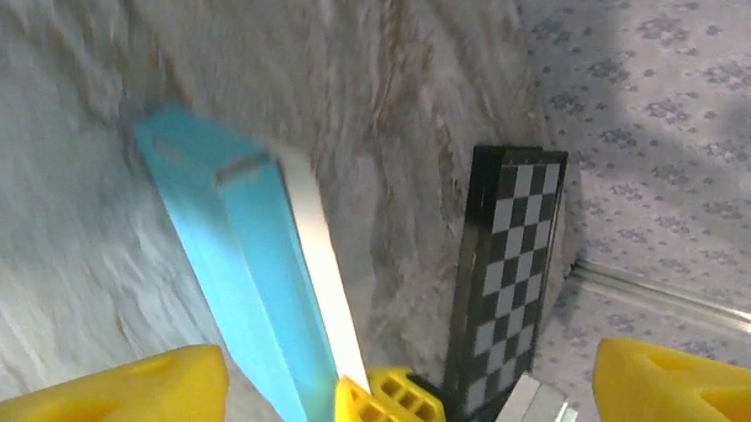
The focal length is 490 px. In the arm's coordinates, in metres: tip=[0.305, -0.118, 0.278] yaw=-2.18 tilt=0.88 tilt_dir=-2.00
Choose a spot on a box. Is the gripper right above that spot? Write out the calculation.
Box: pixel (241, 259)
Going straight down, the gripper lands at: (29, 157)
Gap right in the picture ≈ 0.046 m
Gap up in the picture ≈ -0.038 m
Picture right, in the arm's axes = (cos(yaw), sin(yaw)) = (cos(-2.18), sin(-2.18)) = (-0.572, -0.820)
Picture up, in the arm's axes = (-sin(yaw), cos(yaw)) = (0.820, -0.572)
Move = gap right · picture right + gap up · picture up = 0.046 · (-0.572, -0.820) + (-0.038) · (0.820, -0.572) = (-0.057, -0.016) m
Goal = tip + move = (0.305, -0.118) + (-0.057, -0.016) = (0.248, -0.134) m
Distance to move = √((-0.057)² + (-0.016)²) = 0.059 m
Lined up (within 0.02 m)? 0.059 ≥ 0.02, so no
